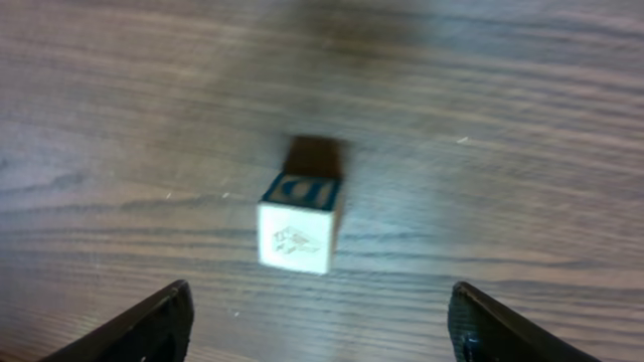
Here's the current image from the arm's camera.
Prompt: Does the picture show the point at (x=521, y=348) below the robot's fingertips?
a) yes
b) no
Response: a

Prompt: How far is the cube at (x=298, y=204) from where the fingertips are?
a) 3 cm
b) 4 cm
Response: b

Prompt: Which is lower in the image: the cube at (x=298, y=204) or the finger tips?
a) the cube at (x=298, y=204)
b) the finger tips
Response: b

